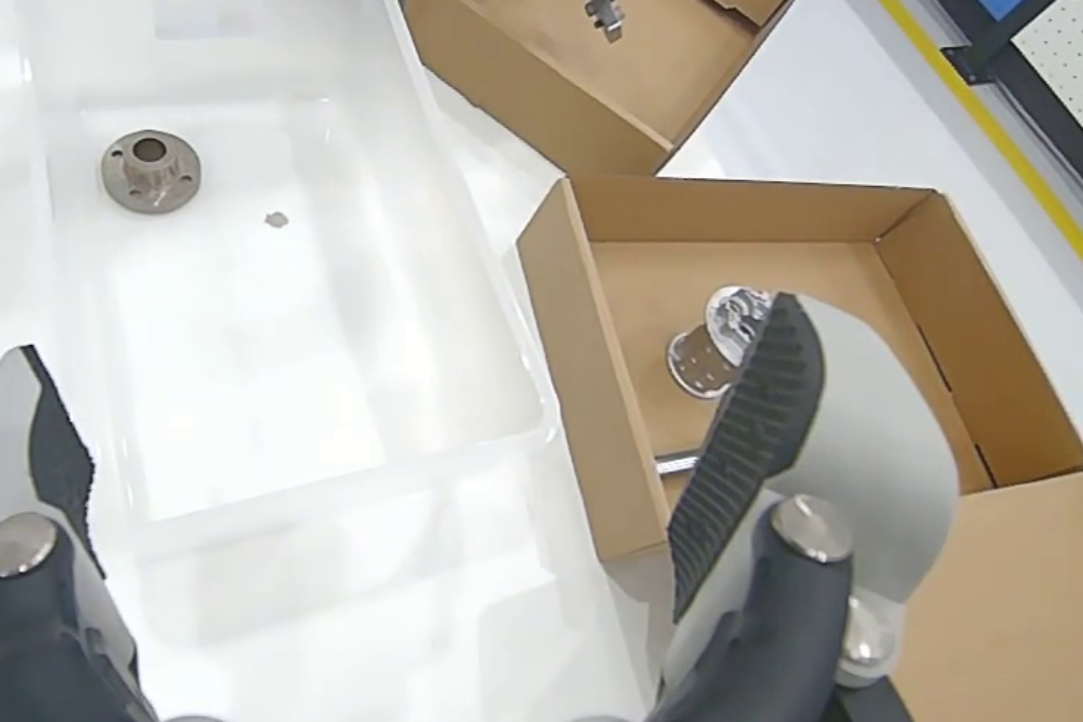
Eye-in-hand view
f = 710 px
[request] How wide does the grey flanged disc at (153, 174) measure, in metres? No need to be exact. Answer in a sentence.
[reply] The grey flanged disc at (153, 174) is roughly 0.05 m across.
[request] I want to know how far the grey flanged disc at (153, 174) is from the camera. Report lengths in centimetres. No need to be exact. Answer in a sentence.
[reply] In camera coordinates, the grey flanged disc at (153, 174) has a depth of 39 cm.
